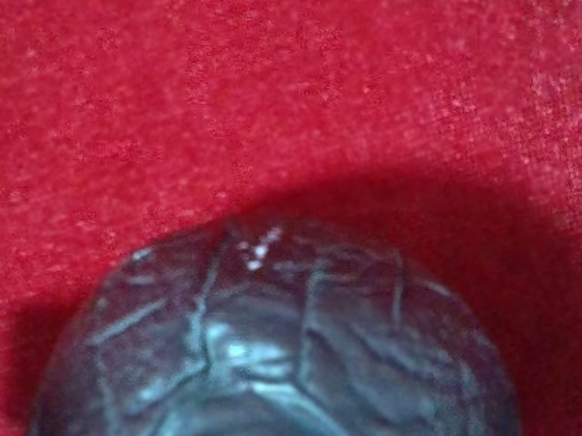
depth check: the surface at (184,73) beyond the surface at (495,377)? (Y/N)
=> Y.
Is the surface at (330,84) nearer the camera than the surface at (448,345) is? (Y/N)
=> N.
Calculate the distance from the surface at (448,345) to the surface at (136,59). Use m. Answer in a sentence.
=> The distance is about 0.065 m.
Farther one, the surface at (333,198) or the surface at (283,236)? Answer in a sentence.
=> The surface at (333,198) sits farther back.
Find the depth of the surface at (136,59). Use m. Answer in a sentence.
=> That's 0.129 m.
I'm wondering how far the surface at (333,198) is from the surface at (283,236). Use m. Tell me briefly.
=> Close to 0.038 m.
